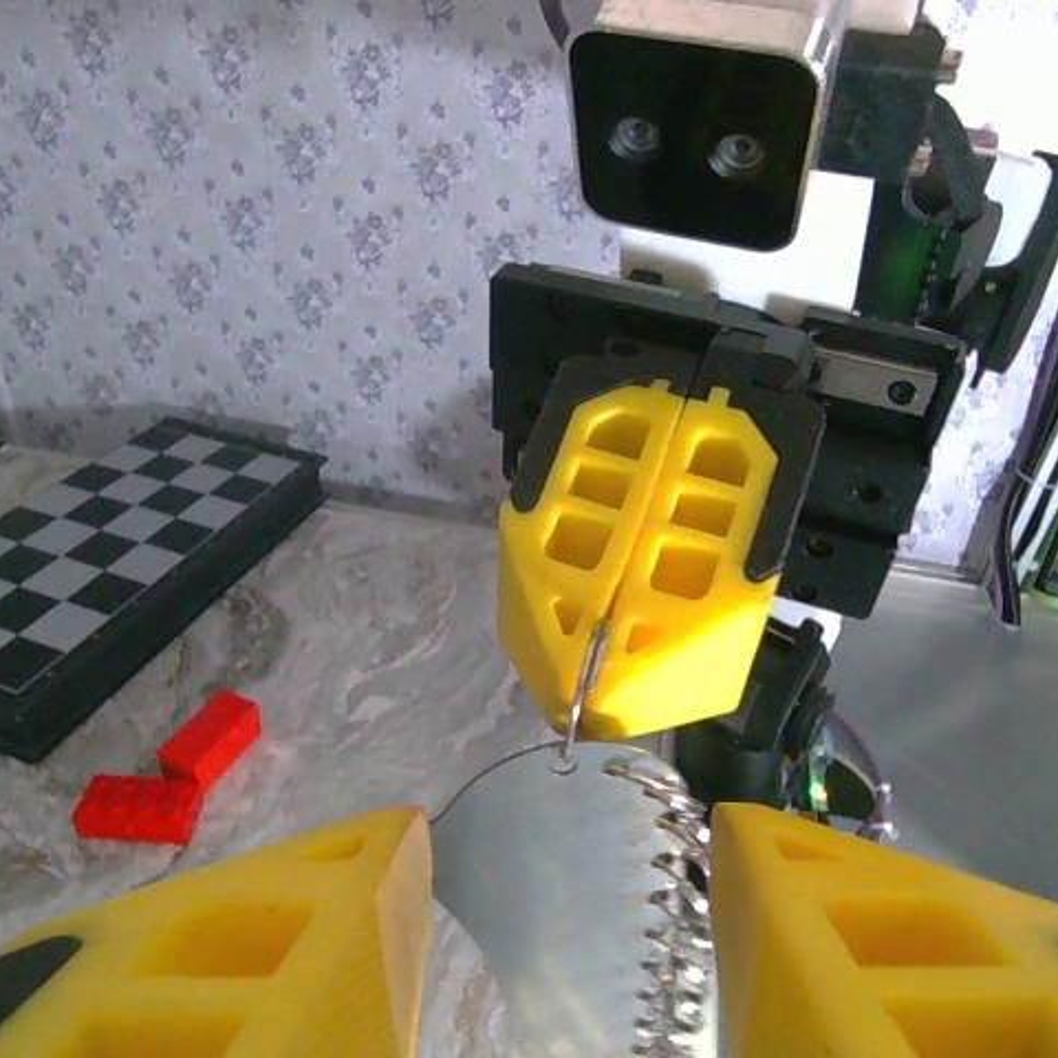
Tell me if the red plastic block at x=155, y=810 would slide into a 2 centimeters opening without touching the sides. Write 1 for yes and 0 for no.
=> 0
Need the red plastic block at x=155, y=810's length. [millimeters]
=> 67 millimeters
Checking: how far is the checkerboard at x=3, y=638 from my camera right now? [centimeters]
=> 56.6 centimeters
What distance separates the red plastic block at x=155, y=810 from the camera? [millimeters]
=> 496 millimeters
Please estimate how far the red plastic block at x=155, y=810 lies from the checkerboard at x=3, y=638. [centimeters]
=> 17.6 centimeters
